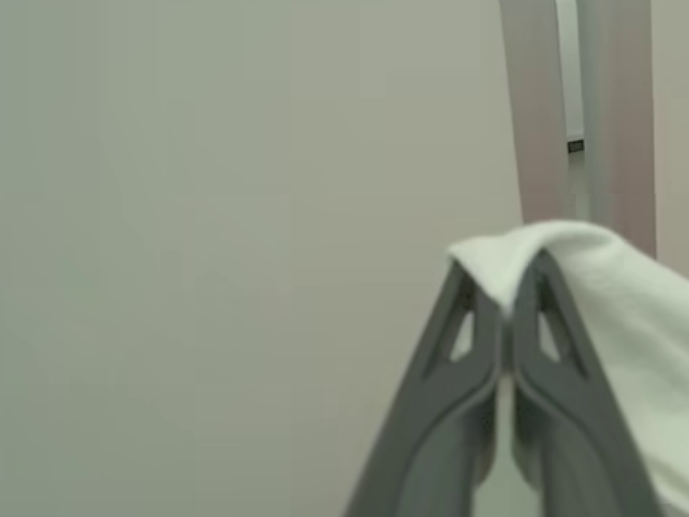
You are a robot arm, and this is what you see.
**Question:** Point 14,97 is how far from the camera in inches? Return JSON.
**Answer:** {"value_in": 14.1}

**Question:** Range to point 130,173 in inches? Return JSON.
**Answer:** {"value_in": 14.7}

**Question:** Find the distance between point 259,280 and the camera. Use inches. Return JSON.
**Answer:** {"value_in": 15.5}

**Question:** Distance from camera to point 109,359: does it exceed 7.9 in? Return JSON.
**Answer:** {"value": true}

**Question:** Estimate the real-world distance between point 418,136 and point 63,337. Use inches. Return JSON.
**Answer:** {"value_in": 8.1}

